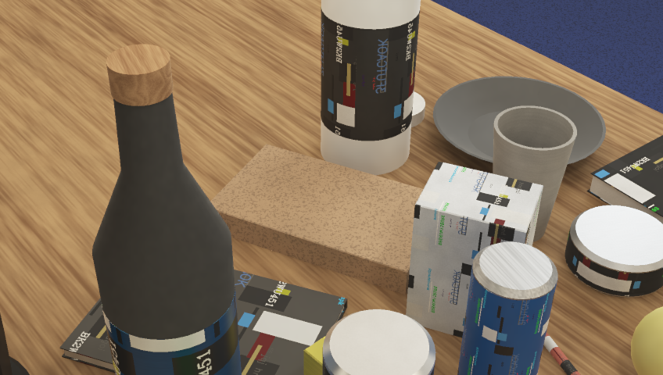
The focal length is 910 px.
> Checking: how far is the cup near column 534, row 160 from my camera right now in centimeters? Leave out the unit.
73.2
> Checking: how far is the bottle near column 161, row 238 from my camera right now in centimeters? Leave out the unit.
46.8
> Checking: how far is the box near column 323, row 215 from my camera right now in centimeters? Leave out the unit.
78.3
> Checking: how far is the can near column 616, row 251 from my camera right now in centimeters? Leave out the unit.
73.5
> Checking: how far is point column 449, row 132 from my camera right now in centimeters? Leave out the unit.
90.4
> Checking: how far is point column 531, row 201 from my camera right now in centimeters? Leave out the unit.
65.1
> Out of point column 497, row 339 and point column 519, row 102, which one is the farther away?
point column 519, row 102
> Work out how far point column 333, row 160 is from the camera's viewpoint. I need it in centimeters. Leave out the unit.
87.9
